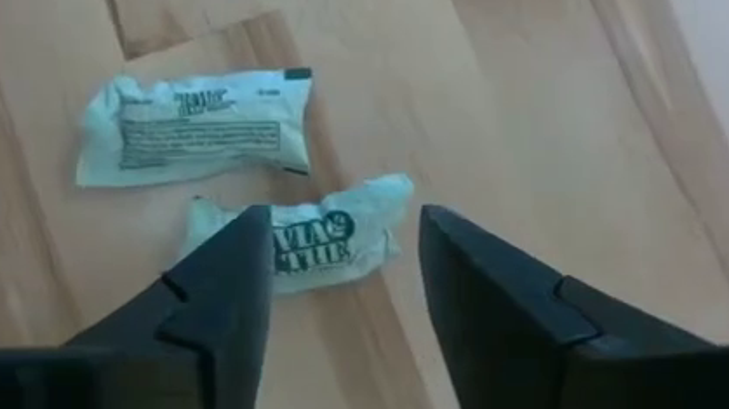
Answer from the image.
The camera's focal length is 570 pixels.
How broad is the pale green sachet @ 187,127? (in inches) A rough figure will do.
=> Approx. 1 inch
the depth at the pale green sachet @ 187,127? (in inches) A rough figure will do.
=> Approx. 5 inches
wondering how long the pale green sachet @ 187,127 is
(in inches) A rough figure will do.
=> Approx. 2 inches
